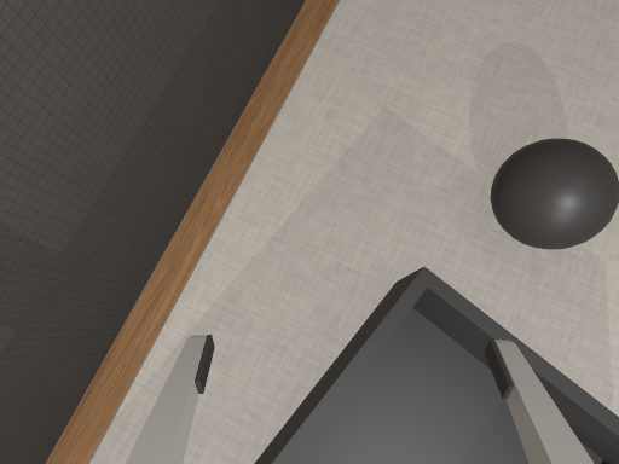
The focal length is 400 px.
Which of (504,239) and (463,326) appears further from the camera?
(504,239)

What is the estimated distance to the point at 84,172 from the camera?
626mm

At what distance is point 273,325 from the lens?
0.861 feet

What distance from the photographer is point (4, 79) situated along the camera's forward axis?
446 mm

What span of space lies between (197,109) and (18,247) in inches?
17.62

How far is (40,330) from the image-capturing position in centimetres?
69.3

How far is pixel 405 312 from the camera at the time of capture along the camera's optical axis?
0.19 meters

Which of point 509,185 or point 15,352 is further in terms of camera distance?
point 15,352

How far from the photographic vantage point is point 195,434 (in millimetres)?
249

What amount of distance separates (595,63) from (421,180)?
163mm

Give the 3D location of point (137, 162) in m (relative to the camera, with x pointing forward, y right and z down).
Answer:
(0.746, -0.320, -0.129)

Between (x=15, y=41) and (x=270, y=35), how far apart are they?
719mm

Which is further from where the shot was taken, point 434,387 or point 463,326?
point 434,387

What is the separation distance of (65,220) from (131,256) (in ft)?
0.82

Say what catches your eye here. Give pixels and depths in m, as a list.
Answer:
- ball (555, 193): 0.214 m

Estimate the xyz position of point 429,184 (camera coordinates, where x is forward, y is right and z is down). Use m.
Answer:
(0.282, 0.084, -0.034)

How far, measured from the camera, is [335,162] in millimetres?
287

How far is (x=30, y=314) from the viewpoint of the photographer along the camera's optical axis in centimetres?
65.3
